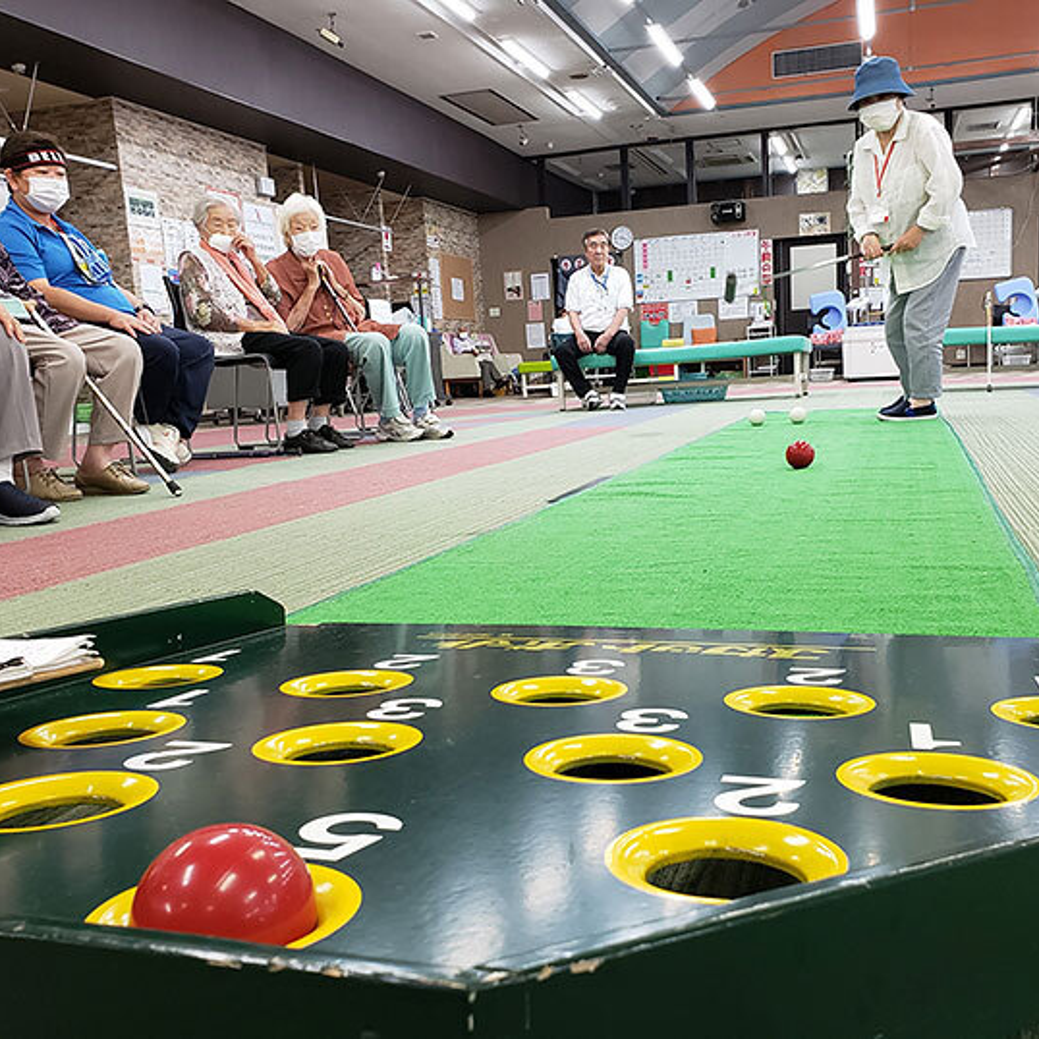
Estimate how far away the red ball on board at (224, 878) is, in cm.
46.6
